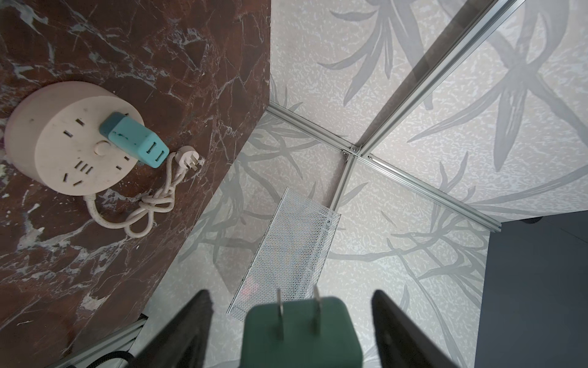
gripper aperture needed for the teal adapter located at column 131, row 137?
3.0 cm.

